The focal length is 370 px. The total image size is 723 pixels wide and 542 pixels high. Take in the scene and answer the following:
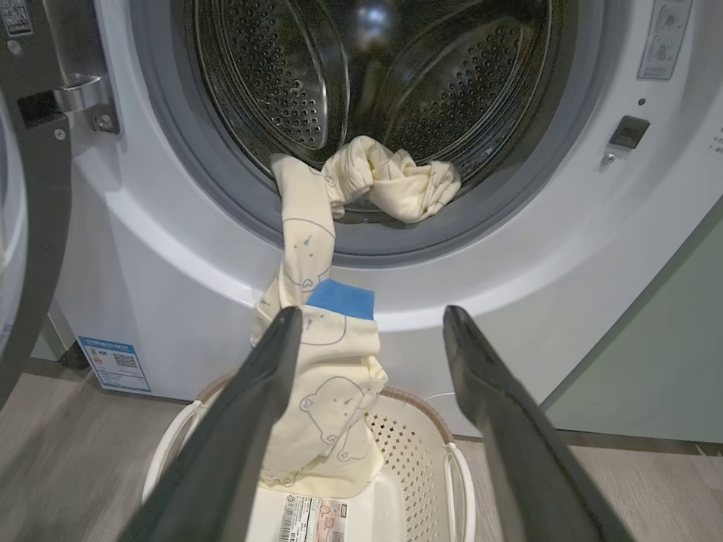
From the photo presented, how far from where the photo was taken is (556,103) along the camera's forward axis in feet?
0.837

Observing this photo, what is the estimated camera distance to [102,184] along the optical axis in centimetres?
30.7

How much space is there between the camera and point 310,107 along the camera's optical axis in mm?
350

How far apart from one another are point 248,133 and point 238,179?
6.3cm

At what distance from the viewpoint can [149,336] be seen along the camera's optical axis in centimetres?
43.2

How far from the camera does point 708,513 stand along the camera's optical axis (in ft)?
1.803

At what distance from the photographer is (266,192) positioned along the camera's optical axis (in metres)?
0.361

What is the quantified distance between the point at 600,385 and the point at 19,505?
28.61 inches

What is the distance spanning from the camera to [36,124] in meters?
0.222

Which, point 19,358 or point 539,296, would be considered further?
point 539,296

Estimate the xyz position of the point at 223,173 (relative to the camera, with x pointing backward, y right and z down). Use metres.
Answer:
(-0.318, -0.118, -0.083)

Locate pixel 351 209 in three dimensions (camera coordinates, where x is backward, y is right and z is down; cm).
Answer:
(-39.3, -1.0, -6.5)

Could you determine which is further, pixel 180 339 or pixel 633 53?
pixel 180 339

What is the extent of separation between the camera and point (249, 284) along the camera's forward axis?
0.385 meters

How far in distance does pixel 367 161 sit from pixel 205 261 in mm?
187

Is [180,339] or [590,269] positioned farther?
[180,339]

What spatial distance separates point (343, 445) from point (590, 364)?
0.990 ft

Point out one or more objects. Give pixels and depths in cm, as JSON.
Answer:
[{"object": "washing machine", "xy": [534, 248], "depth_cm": 33.5}]
